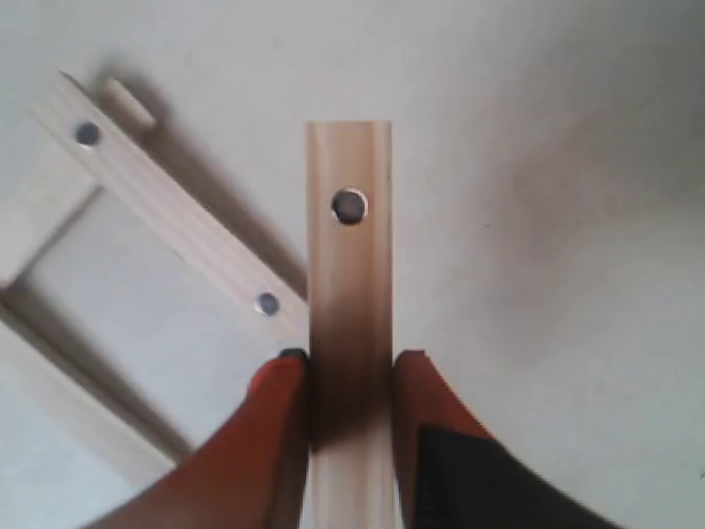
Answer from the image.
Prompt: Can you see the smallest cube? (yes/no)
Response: No

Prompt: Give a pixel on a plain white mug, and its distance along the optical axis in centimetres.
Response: Can't see any plain white mug

Prompt: From the camera, how far is the spot at (648, 413) in centimetres? Just the number.
Response: 18.4

